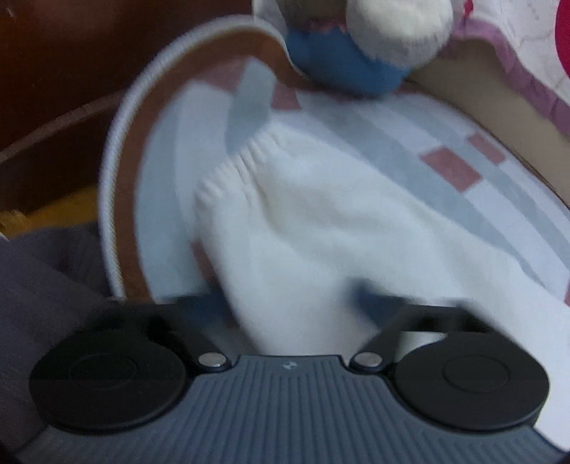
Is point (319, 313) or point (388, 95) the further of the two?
point (388, 95)

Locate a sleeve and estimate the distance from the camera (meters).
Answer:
[285,228], 0.184 meters

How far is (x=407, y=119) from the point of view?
1.033 feet

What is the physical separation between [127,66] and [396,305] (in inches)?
12.34

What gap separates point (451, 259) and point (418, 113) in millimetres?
261

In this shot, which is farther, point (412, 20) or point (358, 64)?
point (358, 64)

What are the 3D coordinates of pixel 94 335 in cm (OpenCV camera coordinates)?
(-6.1, 3.3, 6.2)

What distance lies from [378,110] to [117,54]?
0.327m

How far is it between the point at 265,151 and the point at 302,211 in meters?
0.067

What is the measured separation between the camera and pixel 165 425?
3.9 centimetres

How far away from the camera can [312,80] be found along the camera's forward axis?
0.356m

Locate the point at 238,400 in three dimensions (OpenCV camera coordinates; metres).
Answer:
(-0.011, 0.037, 0.050)

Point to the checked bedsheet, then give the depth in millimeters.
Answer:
(445, 142), 290 millimeters

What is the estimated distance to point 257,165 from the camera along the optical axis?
8.28 inches

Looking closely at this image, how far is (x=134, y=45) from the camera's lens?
0.618 feet

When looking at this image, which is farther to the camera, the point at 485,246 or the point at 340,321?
the point at 485,246

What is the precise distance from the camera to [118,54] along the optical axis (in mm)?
190

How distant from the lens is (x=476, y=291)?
15.9 cm

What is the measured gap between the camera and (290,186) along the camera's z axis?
0.642ft
